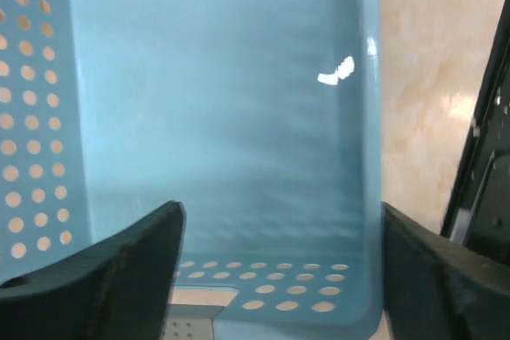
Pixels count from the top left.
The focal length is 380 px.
Operator: lateral offset of the blue basket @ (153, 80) from the gripper fingers? Give it in m. Number only. Positive means left.
Robot: +0.080
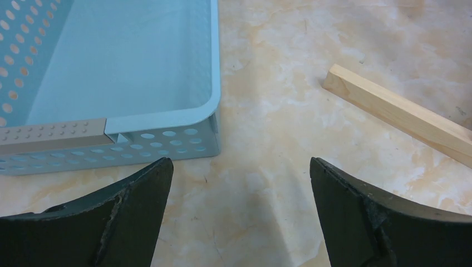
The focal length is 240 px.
Operator: lateral offset of the blue basket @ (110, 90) from the gripper fingers? Give it in m. Number only. Use signs: + is left.
Robot: +0.138
